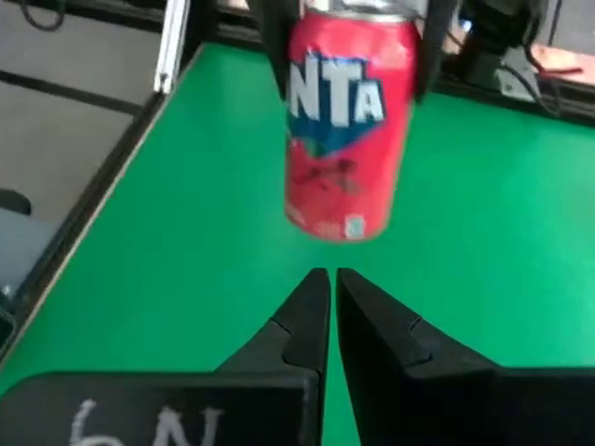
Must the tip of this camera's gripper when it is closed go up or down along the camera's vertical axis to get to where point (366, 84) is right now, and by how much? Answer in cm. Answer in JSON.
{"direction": "up", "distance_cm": 7.8}

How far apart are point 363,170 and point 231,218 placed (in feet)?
0.661

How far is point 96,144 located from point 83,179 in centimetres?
4.9

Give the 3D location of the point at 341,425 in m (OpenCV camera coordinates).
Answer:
(0.031, 0.144, 0.286)

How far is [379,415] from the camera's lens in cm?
7.1

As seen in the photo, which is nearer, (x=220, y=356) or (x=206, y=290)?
(x=220, y=356)

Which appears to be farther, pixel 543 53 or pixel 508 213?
pixel 543 53

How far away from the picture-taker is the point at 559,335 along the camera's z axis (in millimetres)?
342

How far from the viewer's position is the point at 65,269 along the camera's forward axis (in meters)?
0.332

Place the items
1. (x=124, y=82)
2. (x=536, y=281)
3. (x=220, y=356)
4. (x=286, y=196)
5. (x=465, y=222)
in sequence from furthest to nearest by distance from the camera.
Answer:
(x=124, y=82)
(x=465, y=222)
(x=536, y=281)
(x=220, y=356)
(x=286, y=196)

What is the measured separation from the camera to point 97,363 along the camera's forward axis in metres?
0.294

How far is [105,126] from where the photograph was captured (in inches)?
18.66

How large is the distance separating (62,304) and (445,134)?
1.409 ft

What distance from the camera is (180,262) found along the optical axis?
347mm

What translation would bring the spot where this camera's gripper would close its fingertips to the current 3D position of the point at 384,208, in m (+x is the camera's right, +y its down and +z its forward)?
(0.037, -0.025, 0.116)

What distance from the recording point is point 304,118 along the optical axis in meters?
0.197

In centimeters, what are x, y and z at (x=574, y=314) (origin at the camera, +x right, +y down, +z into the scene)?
(24.8, 8.1, 35.5)

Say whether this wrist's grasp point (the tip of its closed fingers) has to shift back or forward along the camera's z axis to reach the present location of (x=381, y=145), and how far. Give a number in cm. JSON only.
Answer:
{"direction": "forward", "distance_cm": 8.6}

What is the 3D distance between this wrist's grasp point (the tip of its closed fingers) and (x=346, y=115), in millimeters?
101

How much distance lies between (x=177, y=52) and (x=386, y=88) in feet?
1.216

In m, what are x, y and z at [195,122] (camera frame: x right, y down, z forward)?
(-0.113, -0.112, 0.446)

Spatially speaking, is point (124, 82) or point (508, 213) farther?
point (124, 82)

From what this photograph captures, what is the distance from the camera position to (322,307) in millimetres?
80

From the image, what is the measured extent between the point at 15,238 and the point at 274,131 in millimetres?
266

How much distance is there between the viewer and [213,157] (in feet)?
1.374

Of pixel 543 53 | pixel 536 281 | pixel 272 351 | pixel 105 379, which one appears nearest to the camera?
pixel 105 379

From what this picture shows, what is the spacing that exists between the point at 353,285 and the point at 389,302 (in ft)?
0.037
